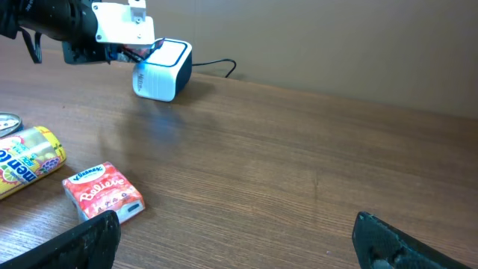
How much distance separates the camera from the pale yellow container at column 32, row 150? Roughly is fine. About 27 centimetres from the camera.
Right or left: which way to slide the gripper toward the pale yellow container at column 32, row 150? Left!
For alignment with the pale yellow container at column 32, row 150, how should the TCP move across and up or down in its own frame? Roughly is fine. Move 23 centimetres to the left and 6 centimetres down.
